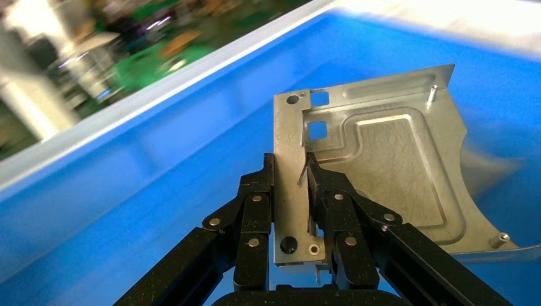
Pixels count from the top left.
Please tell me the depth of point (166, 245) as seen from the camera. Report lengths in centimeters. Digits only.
25.1
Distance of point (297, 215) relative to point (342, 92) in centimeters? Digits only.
9.7
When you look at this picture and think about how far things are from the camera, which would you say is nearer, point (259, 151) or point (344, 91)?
point (344, 91)
